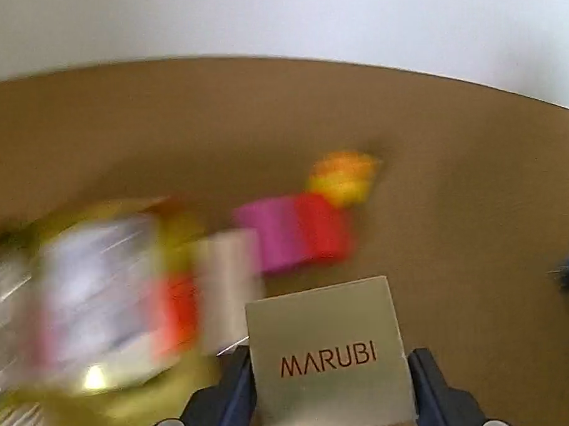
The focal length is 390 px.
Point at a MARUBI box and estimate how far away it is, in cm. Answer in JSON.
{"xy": [332, 361], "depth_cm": 10.5}
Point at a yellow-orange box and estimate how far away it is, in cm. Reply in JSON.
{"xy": [344, 177], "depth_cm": 30.7}
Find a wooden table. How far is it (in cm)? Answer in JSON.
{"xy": [463, 196], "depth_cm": 36.1}
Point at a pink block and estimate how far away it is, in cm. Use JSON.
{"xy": [269, 237], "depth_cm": 27.7}
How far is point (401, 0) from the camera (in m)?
0.411
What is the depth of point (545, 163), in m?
0.425
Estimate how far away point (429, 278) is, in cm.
29.9
